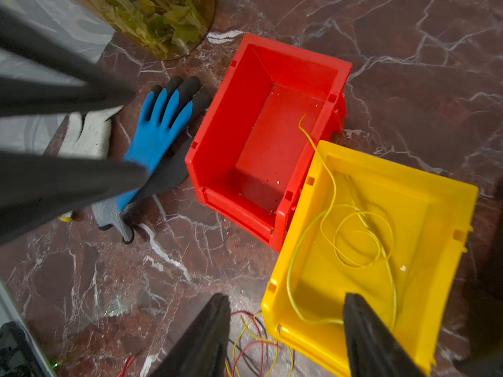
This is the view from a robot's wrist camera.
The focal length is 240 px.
If this image were displayed normally, would the blue glove show up on the left or right half? left
If the image were cropped to keep only x >= width / 2, would the part of the yellow bin @ column 425, row 203 be cut out? no
If this image were projected onto a see-through screen, is the blue glove on the right or left for viewers behind the screen? right
